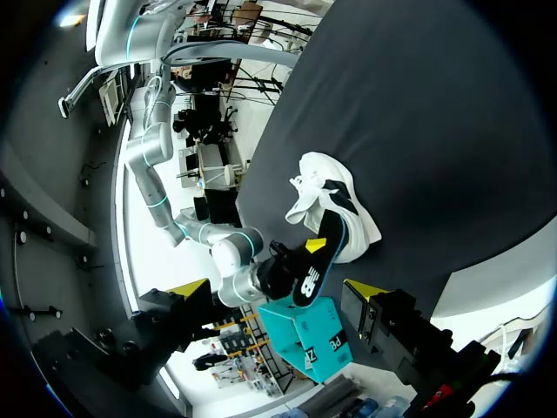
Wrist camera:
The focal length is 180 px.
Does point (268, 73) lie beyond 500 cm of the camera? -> no
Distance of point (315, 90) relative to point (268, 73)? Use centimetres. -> 220.8 cm
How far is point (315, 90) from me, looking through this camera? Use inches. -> 16.2 in
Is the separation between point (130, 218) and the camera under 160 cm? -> no
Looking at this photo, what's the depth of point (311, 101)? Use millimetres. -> 438 mm
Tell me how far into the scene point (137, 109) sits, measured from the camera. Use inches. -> 131.2 in
